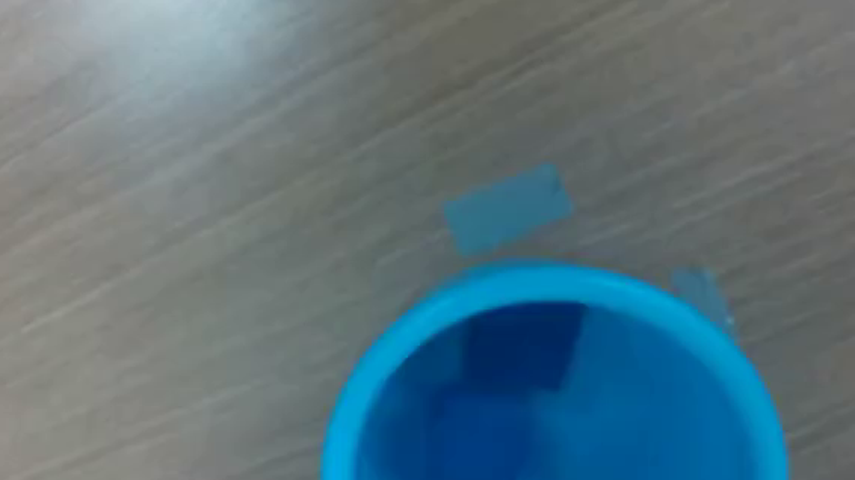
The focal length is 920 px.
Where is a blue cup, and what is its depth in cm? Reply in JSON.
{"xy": [555, 461], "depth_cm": 27.0}
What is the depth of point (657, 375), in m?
0.252
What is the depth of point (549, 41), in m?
0.251
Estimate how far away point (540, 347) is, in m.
0.263
